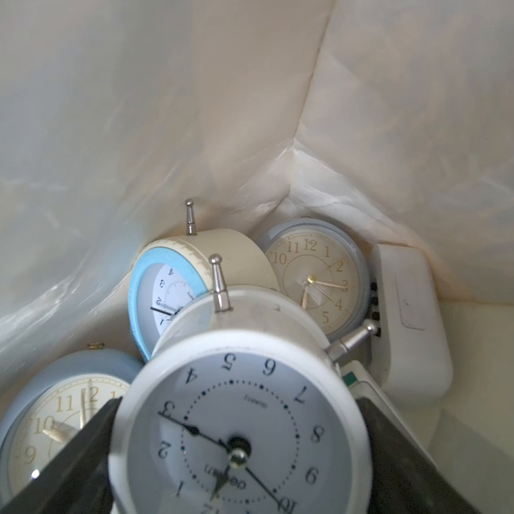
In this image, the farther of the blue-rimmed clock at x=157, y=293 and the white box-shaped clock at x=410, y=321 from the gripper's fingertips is the white box-shaped clock.
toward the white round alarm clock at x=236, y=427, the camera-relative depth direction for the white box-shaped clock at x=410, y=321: closer
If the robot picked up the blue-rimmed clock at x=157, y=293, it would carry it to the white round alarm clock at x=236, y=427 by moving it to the right in the frame.
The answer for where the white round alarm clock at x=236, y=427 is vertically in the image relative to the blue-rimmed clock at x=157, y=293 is down.
